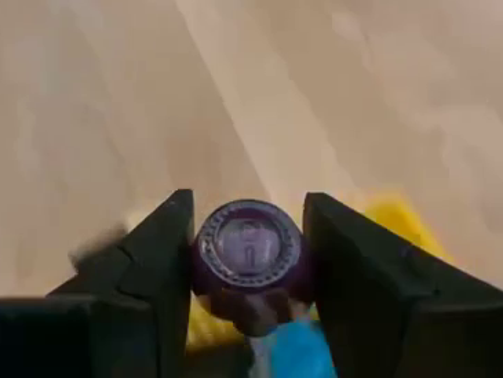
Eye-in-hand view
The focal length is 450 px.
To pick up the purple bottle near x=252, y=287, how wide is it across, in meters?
around 0.021 m
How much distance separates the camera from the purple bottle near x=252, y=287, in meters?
around 0.078 m
